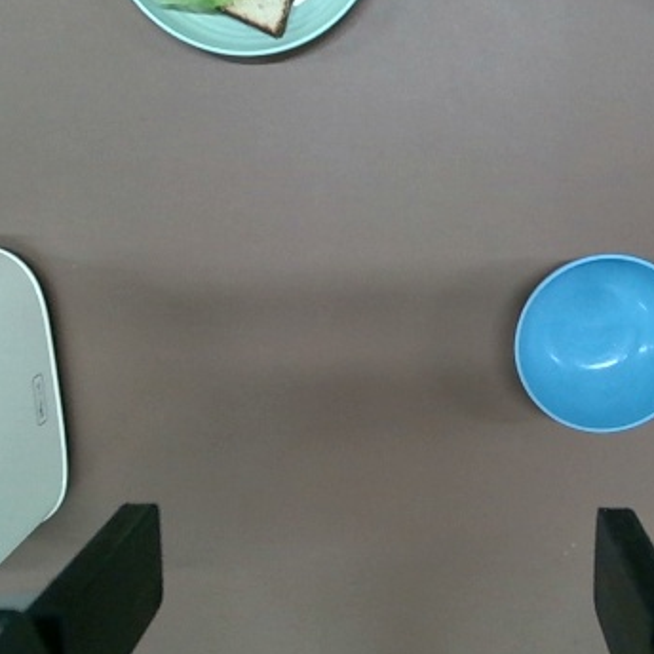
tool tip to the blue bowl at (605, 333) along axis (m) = 0.416
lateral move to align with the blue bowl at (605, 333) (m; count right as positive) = +0.150
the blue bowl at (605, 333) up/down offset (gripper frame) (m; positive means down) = +0.044
